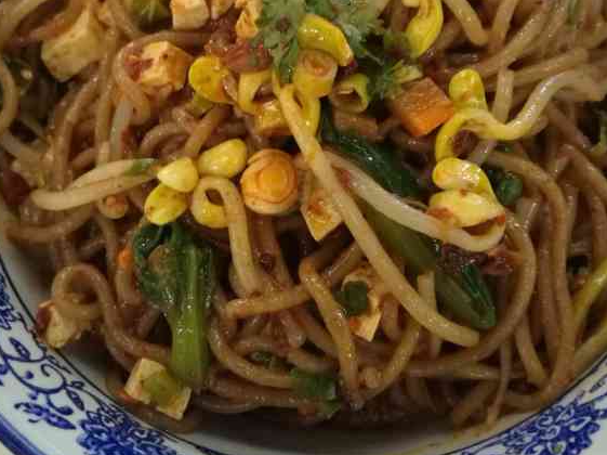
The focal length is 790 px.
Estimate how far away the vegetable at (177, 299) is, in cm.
18.8
